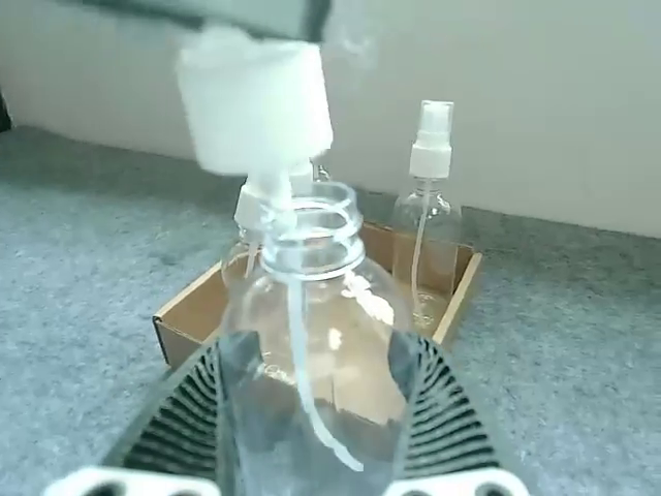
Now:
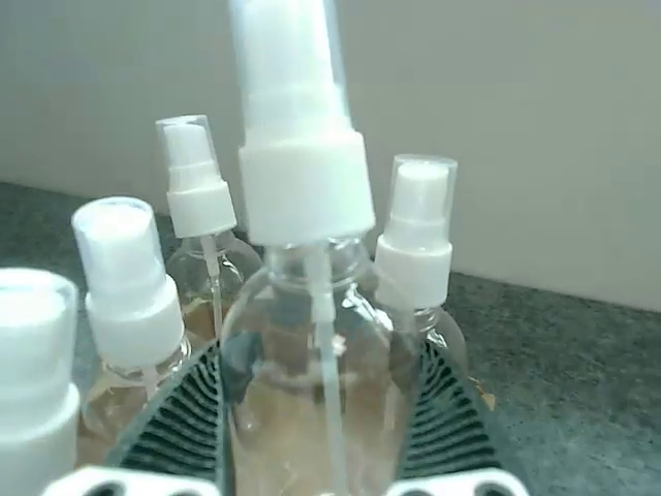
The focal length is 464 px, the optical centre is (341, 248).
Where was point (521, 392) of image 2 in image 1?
[506, 273]
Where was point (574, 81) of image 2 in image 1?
[548, 61]
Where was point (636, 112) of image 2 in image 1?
[591, 82]
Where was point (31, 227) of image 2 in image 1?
[154, 178]
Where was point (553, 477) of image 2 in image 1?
[521, 314]
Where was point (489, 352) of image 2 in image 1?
[487, 252]
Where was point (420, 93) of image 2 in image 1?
[442, 72]
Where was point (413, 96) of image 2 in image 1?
[437, 75]
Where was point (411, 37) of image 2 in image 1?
[435, 33]
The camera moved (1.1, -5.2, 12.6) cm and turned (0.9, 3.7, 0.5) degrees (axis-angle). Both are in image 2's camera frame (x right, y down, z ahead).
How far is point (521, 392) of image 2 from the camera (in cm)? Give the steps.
Match in image 1: (506, 273)
Lens distortion: small
Without the rotation = (506, 273) rotated by (-0.9, -3.7, -0.5) degrees = (473, 278)
Shift in y = 278 - 392 = -114 px
Pixels from centre = 278 - 248 = 30 px
Depth = (focal length × move down - pixels from centre × move ahead) / shift = (464 × (-5.2) - 30 × 12.6) / (-114) = (-2412.8 - 378) / (-114) = -2790.8 / (-114) = 24.5 cm
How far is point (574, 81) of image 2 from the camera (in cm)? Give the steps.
Match in image 1: (548, 61)
Lens distortion: small
Without the rotation = (548, 61) rotated by (-0.9, -3.7, -0.5) degrees = (510, 73)
Shift in x = 510 - 574 = -64 px
Pixels from centre = 510 - 341 = 169 px
Depth = (focal length × move right - pixels from centre × move ahead) / shift = (464 × 1.1 - 169 × 12.6) / (-64) = (510.4 - 2129.4) / (-64) = -1619 / (-64) = 25.3 cm
